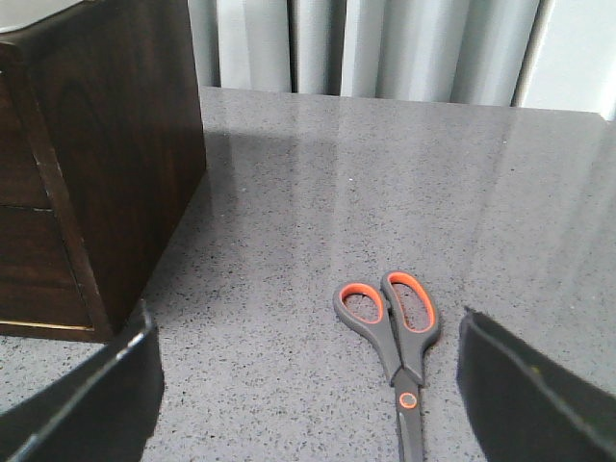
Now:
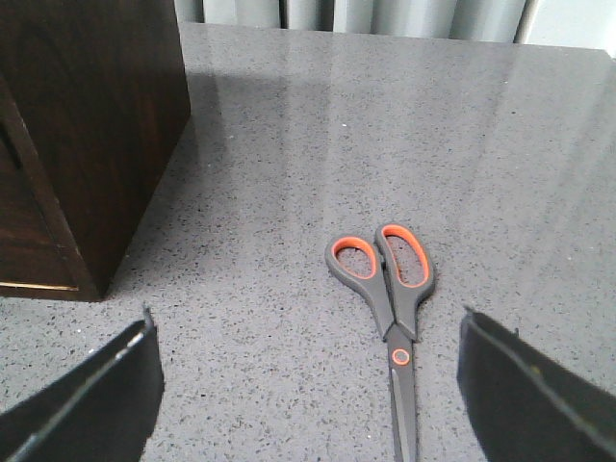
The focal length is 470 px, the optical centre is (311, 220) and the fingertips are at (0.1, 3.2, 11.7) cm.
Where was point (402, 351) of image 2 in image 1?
[409, 395]
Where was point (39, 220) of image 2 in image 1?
[64, 259]
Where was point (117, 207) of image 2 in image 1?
[136, 251]
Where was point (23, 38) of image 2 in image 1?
[65, 94]
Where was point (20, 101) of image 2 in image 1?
[58, 148]
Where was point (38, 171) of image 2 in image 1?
[68, 212]
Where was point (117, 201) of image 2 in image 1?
[136, 246]
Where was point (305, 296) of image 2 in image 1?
[313, 341]
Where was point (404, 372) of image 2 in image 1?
[412, 415]
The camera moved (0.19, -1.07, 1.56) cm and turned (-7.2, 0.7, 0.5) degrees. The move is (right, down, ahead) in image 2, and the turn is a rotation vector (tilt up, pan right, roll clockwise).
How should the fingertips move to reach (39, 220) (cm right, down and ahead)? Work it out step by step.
Match in image 1: (64, 259)
Lens distortion: small
Without the rotation = (64, 259) rotated by (7.2, -0.7, -0.5) degrees = (57, 202)
Shift in x = 57 − 39 = 18 px
Pixels from centre = 57 − 311 = -254 px
Depth = (focal length × move right − pixels from centre × move ahead) ÷ shift = (470 × 0.19 − (-254) × 1.56) ÷ 18 = (89.3 − (-396.24)) ÷ 18 = 485.54 ÷ 18 = 27.0 cm
Right of the camera ≈ -15.5 cm
Down from the camera ≈ 0.0 cm
Offset = (right, down, depth) − fingertips = (-15.5, 0.0, 27.0) − (0.1, 3.2, 11.7) = (-15.6, -3.2, 15.3) cm
Between the fingers? no
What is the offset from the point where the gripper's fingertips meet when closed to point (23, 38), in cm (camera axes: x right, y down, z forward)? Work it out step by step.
Match in image 1: (65, 94)
Lens distortion: small
Without the rotation = (65, 94) rotated by (7.2, -0.7, -0.5) degrees = (45, 29)
Shift in x = 45 − 23 = 22 px
Pixels from centre = 45 − 311 = -266 px
Depth = (focal length × move right − pixels from centre × move ahead) ÷ shift = (470 × 0.19 − (-266) × 1.56) ÷ 22 = (89.3 − (-414.96)) ÷ 22 = 504.26 ÷ 22 = 22.9 cm
Right of the camera = (x − centre x) × depth ÷ focal length = (23 − 311) × 22.9 ÷ 470 = -14.0 cm
Down from the camera = (y − centre y) × depth ÷ focal length = (38 − 220) × 22.9 ÷ 470 = -8.9 cm
Offset = (right, down, depth) − fingertips = (-14.0, -8.9, 22.9) − (0.1, 3.2, 11.7) = (-14.1, -12.1, 11.2) cm
Between the fingers? no
